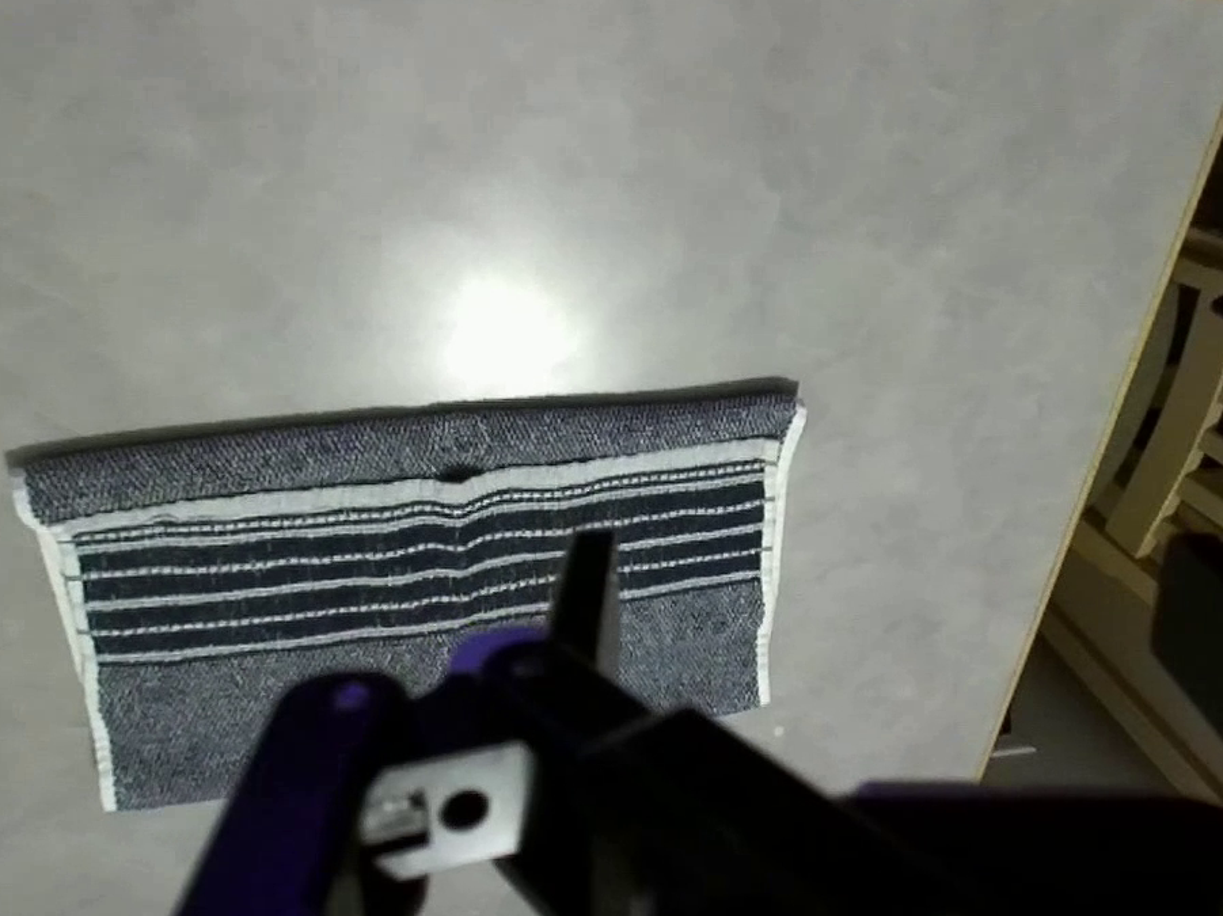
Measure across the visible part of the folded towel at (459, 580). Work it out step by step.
Real span ≈ 40.9 cm
Endpoints: (66, 630), (780, 540)
Span in pixels = sqrt((780 - 66)^2 + (630 - 540)^2) = 720 px
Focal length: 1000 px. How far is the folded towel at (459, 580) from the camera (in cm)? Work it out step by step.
Distance from the camera = focal length * real span / span in pixels = 1000 * 40.9 / 720 = 56.8 cm
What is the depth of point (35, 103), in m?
0.42
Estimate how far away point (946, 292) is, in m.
0.61
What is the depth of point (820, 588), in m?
0.70
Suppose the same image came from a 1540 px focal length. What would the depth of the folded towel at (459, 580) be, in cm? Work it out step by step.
Distance from the camera = focal length * real span / span in pixels = 1540 * 40.9 / 720 = 87.5 cm
